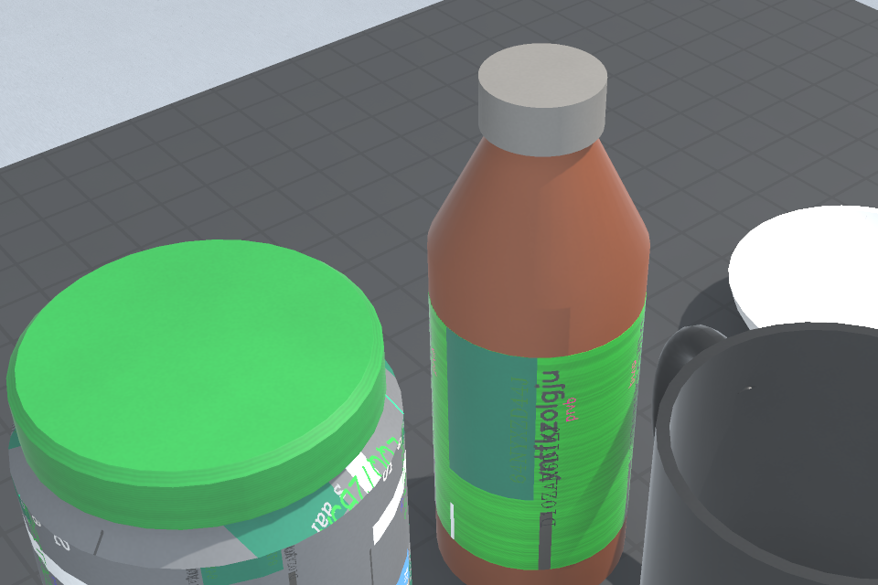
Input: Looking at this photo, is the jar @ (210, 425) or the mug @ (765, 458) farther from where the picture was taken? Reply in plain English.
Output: That would be the mug.
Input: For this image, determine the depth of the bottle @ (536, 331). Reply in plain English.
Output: Somewhere near 35 cm.
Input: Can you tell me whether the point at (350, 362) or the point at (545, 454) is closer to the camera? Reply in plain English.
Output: That's the point at (350, 362).
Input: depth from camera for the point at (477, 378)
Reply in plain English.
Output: I'd estimate 36 cm.
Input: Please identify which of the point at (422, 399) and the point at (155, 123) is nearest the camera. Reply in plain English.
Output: The point at (422, 399).
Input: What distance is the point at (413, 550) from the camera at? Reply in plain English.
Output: The camera is 43 cm from the point at (413, 550).
